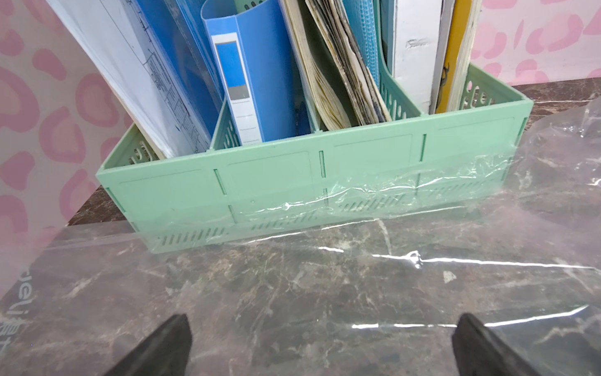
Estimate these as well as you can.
| the point at (5, 34) depth (from camera) | 31.2 cm |
| lens-to-point at (100, 225) distance | 29.4 cm |
| more remote of the point at (503, 21) and the point at (76, 232) | the point at (503, 21) |
